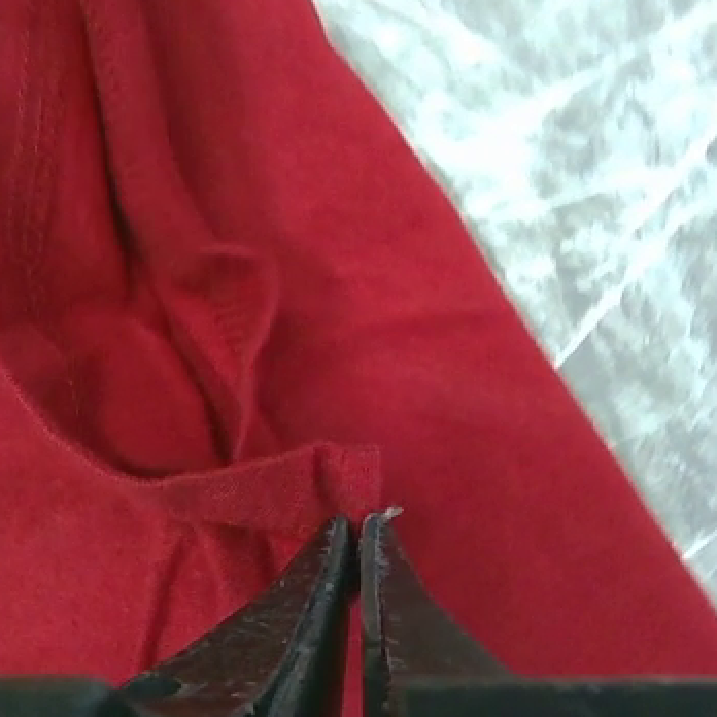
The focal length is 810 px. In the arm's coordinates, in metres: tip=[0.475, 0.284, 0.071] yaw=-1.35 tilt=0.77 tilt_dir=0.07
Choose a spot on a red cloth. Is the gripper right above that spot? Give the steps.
Red cloth: pixel (95, 297)
Spot straight below the gripper: (351, 526)
Gap right in the image ≈ -0.054 m
Gap up in the image ≈ 0.046 m
Image right, in the arm's axes = (cos(yaw), sin(yaw)) = (cos(-1.35), sin(-1.35)) = (0.219, -0.976)
Image up, in the arm's axes = (-sin(yaw), cos(yaw)) = (0.976, 0.219)
Move = gap right * image right + gap up * image up = -0.054 * (0.219, -0.976) + 0.046 * (0.976, 0.219) = (0.033, 0.063) m
New position = tip + move = (0.475, 0.284) + (0.033, 0.063) = (0.508, 0.347) m
Distance to move = sqrt(0.033^2 + 0.063^2) = 0.071 m
Lined up (within 0.02 m)? 0.071 >= 0.02, so no
